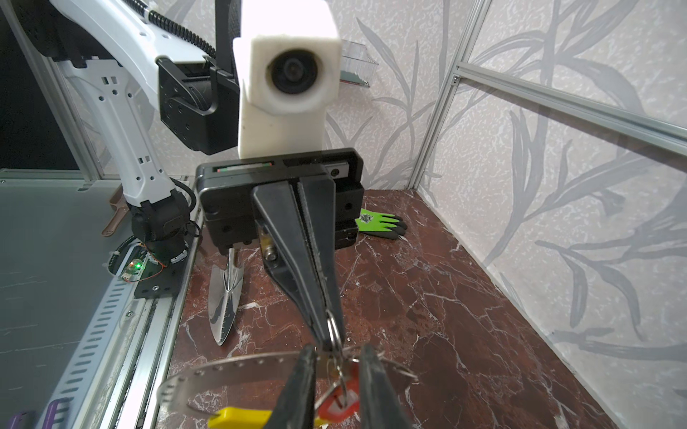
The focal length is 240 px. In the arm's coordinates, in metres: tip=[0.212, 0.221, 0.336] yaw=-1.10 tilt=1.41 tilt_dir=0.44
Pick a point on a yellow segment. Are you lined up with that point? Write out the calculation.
Yellow segment: pixel (238, 414)
Where the gripper would land, going straight down: (330, 361)
Error right in the image ≈ -0.036 m
Error up in the image ≈ -0.006 m
Image right, in the arm's axes = (cos(yaw), sin(yaw)) = (cos(-1.10), sin(-1.10)) = (0.454, -0.891)
Image up, in the arm's axes = (-sin(yaw), cos(yaw)) = (0.891, 0.454)
Move = error right × image right + error up × image up = -0.036 × (0.454, -0.891) + (-0.006) × (0.891, 0.454) = (-0.022, 0.029) m
New position = tip + move = (0.212, 0.221) + (-0.022, 0.029) = (0.190, 0.250) m
Distance to move = √((-0.022)² + 0.029²) = 0.036 m
Lined up (within 0.02 m)? 0.036 ≥ 0.02, so no
